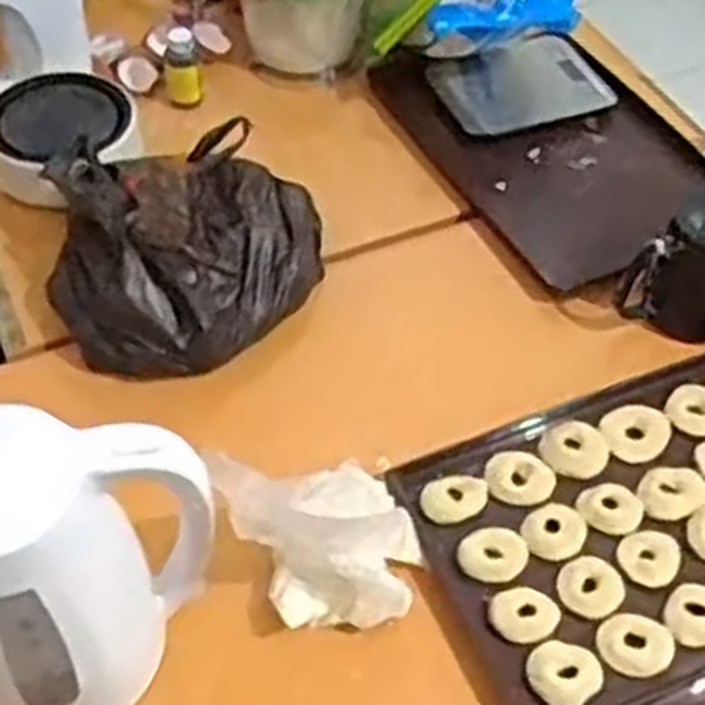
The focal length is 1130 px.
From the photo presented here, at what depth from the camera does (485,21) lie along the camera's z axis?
1.075m

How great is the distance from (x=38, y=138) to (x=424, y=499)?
0.516m

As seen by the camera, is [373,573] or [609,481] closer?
[373,573]

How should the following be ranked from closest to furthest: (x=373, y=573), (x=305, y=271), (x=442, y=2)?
(x=373, y=573), (x=305, y=271), (x=442, y=2)

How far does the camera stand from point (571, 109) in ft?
3.849

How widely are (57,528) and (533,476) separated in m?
0.395

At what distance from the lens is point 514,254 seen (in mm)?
1032

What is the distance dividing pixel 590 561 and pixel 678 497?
0.094m

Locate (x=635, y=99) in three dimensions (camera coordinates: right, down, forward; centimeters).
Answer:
(29.1, -26.0, 115.4)

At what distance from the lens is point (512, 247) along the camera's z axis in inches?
40.94

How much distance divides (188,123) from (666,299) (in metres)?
0.516

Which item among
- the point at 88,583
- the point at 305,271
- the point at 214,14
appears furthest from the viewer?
the point at 214,14

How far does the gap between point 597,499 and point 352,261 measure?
1.072 ft

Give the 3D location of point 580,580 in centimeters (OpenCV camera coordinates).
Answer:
(16.8, 16.8, 83.2)

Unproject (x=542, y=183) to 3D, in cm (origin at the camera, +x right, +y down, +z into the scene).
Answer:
(18.7, -16.7, 110.8)

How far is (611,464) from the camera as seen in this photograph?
2.919ft

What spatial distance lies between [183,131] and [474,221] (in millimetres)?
328

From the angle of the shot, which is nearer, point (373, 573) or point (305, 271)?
point (373, 573)

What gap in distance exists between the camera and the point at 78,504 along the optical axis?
2.119ft

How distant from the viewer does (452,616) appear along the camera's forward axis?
2.652 ft

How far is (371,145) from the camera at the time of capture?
1.120 m

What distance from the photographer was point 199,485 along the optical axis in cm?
68.7
